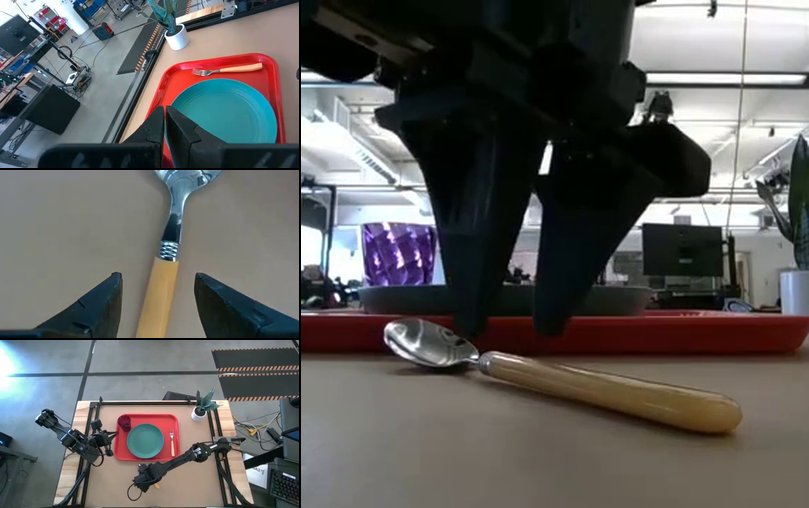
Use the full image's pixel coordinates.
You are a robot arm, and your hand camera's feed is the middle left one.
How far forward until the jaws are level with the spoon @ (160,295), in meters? 0.010
